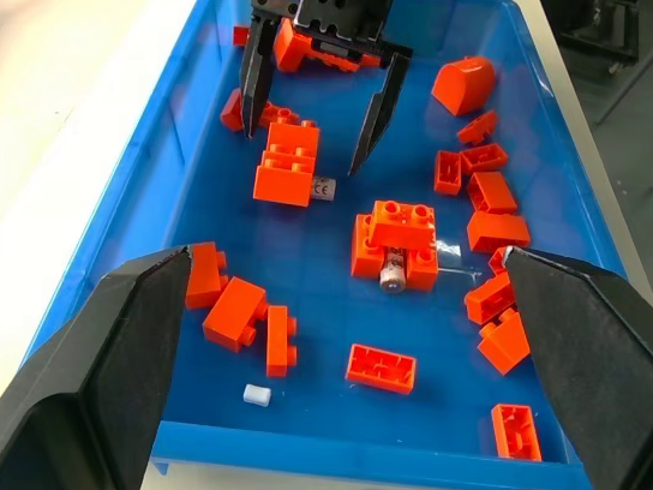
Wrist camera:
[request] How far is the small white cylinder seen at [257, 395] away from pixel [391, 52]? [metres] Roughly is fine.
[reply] Around 0.19 m.
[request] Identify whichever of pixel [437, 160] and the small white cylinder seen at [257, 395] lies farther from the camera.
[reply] Pixel [437, 160].
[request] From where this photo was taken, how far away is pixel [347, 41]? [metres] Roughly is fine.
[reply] Around 0.25 m.
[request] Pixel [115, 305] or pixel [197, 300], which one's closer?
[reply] Pixel [115, 305].
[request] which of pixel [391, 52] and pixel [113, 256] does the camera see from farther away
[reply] Pixel [391, 52].
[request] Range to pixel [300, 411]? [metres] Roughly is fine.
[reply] Around 0.21 m.
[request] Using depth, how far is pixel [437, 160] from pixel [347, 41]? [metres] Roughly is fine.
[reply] Around 0.09 m.
